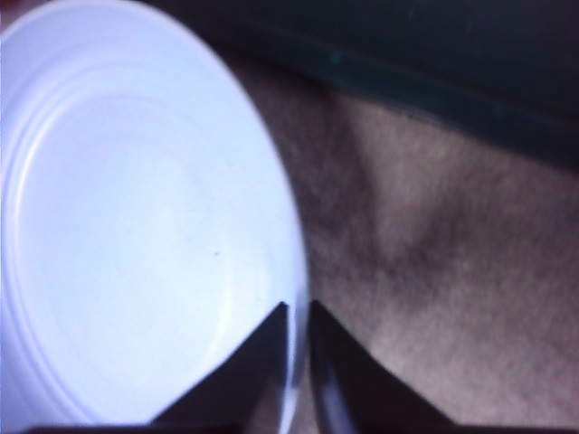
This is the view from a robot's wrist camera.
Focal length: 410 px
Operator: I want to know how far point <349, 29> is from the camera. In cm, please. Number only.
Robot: 12.5
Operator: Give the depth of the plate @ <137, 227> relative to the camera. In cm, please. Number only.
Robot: 16.2
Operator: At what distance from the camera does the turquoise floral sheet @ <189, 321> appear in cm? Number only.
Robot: No turquoise floral sheet in view.
